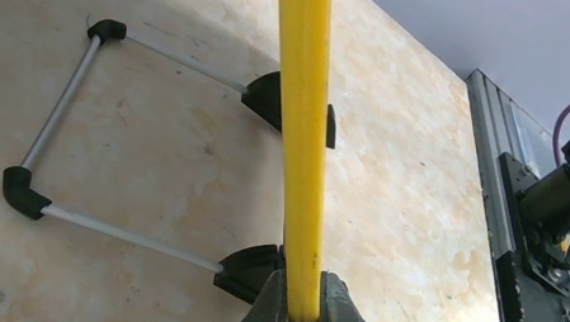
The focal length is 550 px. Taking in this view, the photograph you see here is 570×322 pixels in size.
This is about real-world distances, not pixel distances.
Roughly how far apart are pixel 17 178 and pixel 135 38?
144 millimetres

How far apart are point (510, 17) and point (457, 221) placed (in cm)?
41.7

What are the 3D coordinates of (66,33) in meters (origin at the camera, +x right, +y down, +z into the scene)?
(-0.125, -0.073, 0.327)

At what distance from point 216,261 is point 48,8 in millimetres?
180

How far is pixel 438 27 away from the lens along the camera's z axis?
79.8cm

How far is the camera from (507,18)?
2.528ft

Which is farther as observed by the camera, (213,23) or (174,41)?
(213,23)

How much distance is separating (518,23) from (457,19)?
0.274ft

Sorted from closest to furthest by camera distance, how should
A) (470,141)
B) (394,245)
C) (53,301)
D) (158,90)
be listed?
(53,301)
(158,90)
(394,245)
(470,141)

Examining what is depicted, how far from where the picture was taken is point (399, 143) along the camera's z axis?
1.652 feet

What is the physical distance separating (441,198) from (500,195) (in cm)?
10.7

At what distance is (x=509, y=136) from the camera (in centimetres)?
70.6

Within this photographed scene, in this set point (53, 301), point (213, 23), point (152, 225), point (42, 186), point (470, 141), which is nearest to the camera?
point (53, 301)

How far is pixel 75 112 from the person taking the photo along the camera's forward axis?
0.293m

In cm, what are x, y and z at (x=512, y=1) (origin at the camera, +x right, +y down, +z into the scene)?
(31.0, -21.6, 75.8)

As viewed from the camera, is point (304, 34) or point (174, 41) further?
point (174, 41)

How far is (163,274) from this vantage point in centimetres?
25.9

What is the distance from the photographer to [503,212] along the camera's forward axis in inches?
21.02

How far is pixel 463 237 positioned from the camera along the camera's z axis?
1.535 feet

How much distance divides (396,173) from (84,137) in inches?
10.55

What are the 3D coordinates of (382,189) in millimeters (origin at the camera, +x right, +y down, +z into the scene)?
(78, 23, 434)

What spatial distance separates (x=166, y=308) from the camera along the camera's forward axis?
0.248 m

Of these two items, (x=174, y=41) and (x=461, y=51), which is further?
(x=461, y=51)
